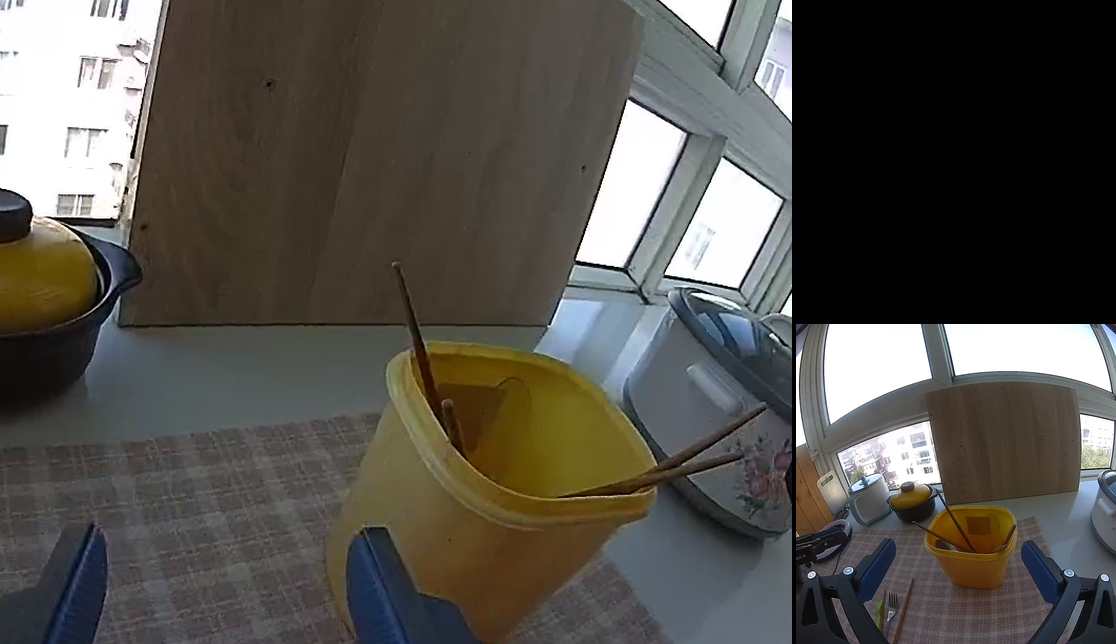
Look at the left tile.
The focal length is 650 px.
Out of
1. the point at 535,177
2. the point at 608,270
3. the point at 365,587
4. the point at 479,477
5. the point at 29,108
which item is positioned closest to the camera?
the point at 365,587

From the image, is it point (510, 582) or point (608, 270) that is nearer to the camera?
point (510, 582)

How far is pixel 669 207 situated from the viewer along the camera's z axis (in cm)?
109.6

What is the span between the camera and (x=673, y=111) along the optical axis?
91.8 centimetres

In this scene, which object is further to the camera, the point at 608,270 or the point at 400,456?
the point at 608,270

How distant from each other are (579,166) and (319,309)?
36.2cm

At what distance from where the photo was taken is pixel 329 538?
36.4 cm

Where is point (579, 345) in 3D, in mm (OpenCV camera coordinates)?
(244, 27, 827)

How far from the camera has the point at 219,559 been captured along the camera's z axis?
330 millimetres

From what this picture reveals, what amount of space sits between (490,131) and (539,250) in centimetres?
18.0

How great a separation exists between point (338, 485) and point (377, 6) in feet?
1.21

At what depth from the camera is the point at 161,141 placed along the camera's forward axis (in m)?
0.43

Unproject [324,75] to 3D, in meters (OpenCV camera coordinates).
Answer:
(-0.048, -0.195, 0.484)

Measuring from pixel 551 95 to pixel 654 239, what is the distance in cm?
57.4

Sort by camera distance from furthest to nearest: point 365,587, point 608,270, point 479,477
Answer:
point 608,270, point 479,477, point 365,587

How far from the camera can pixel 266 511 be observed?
37.6cm

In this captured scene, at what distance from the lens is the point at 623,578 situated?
45.6cm

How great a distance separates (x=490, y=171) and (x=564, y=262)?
198mm

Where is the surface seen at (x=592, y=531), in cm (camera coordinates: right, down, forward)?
(9.7, 9.4, 28.6)

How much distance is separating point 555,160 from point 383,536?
2.137 ft

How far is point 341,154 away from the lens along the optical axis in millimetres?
529

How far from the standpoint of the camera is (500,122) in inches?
24.46

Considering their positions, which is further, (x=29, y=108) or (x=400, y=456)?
(x=29, y=108)
